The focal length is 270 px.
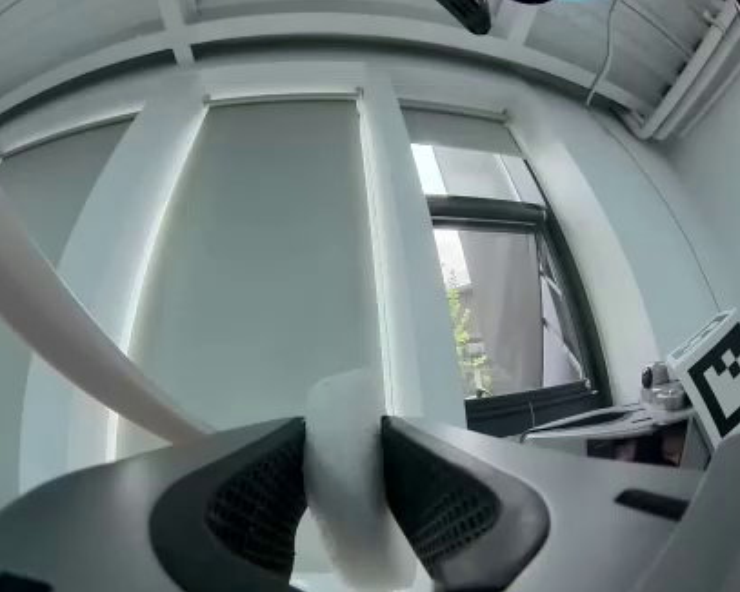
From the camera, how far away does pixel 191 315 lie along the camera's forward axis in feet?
2.430

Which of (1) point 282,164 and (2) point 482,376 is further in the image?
(2) point 482,376

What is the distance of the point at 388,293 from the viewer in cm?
78.9

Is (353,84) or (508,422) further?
(353,84)

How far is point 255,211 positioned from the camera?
89.5 cm

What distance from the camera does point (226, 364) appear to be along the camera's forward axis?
711mm

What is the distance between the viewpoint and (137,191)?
0.731 meters

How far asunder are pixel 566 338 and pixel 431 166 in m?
1.054

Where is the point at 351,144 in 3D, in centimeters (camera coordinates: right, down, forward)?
(-7.1, -65.0, 107.8)

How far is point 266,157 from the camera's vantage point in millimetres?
995

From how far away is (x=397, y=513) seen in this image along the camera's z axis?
95mm

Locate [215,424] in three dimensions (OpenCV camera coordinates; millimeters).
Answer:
(-419, 358, 651)

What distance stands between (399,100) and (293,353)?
1.372m

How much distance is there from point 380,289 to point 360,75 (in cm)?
108.7

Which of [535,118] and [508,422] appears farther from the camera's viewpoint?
[535,118]

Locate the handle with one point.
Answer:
(4,251)

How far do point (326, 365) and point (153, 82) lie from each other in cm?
154.5

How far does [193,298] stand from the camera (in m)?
0.758
